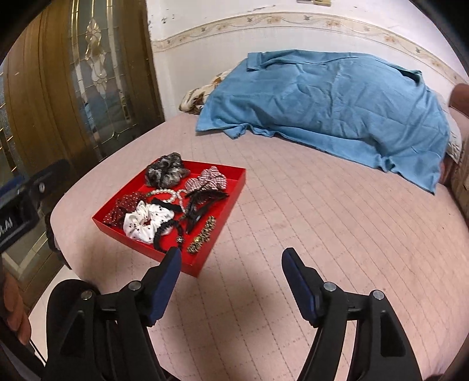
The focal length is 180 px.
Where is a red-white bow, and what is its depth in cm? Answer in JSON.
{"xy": [210, 180], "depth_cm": 33.9}
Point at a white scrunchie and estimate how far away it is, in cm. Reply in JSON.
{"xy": [145, 222], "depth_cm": 28.5}
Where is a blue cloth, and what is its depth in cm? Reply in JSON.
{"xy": [331, 102], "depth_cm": 43.5}
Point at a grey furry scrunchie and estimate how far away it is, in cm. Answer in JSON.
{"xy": [165, 171], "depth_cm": 36.5}
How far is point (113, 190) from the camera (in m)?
0.403
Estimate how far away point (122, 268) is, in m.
0.234
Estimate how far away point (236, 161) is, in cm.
45.6
